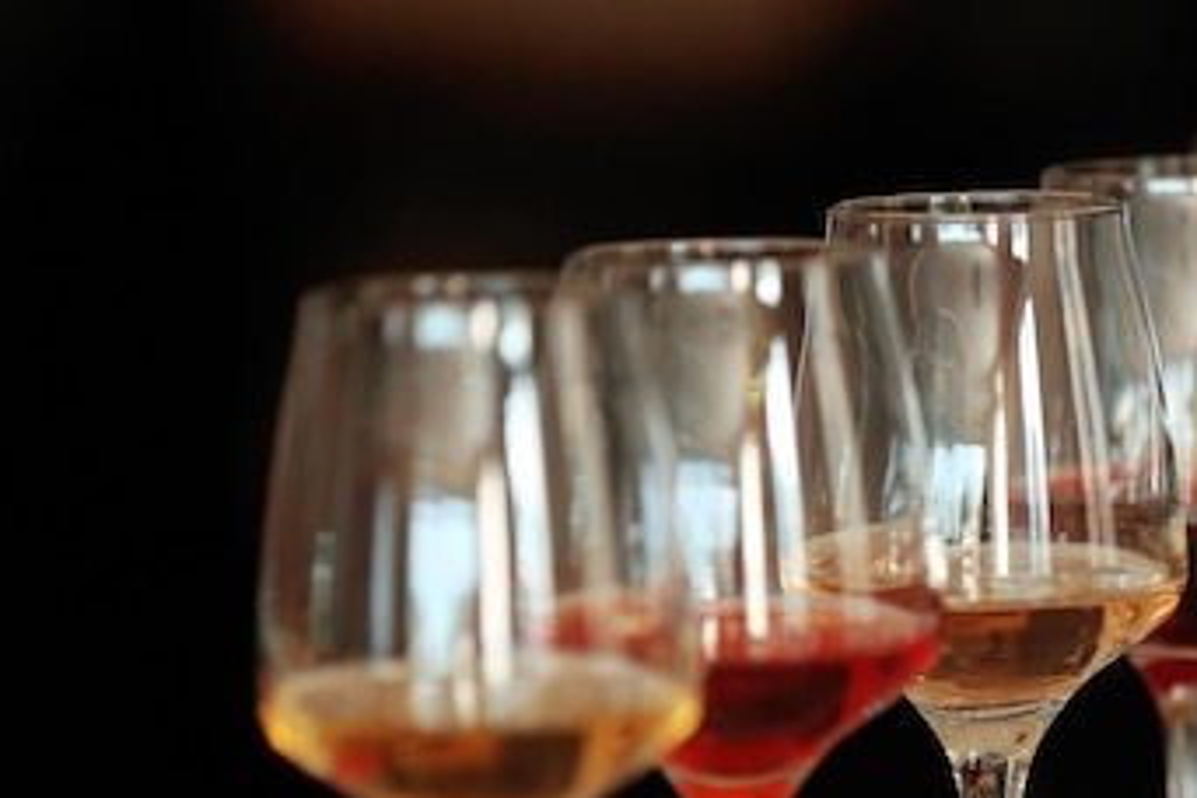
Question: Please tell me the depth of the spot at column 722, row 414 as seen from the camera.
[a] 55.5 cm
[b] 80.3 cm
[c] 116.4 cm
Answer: c

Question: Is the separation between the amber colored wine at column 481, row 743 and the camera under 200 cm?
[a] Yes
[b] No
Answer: a

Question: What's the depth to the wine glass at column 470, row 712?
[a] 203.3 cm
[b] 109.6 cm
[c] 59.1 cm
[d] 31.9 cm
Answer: b

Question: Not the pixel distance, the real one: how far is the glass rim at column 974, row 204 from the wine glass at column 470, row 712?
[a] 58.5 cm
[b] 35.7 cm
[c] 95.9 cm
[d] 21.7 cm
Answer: d

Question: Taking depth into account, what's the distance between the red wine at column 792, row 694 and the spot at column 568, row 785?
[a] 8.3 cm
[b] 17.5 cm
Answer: a

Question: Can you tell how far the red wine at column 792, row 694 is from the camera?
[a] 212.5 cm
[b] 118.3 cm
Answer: b

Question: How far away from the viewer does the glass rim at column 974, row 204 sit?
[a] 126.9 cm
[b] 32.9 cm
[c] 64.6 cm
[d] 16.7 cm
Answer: a

